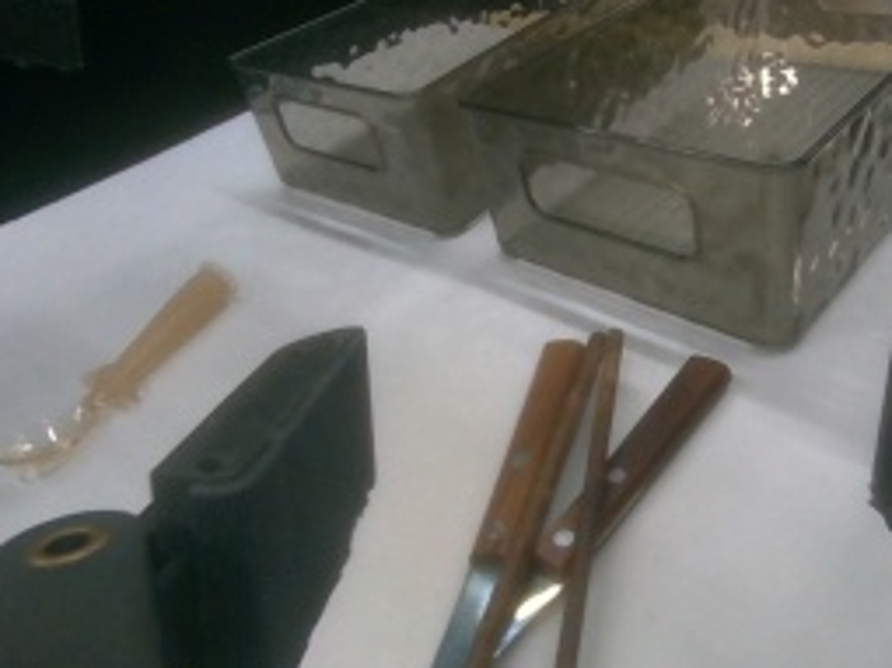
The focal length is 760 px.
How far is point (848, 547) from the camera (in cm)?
21.3
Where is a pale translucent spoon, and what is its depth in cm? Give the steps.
Position in the image: (113, 379)
Edge pixels: (14, 463), (230, 280)
Size in the image = √((230 - 14)² + (463 - 280)²) = 283 px
Real size ≈ 11.7 cm
Distance = focal length × real size / size in the image = 760 × 11.7 / 283 = 31.4 cm
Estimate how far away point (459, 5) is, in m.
0.523
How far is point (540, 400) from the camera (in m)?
0.265
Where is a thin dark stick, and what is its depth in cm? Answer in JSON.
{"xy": [550, 466], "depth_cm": 24.0}
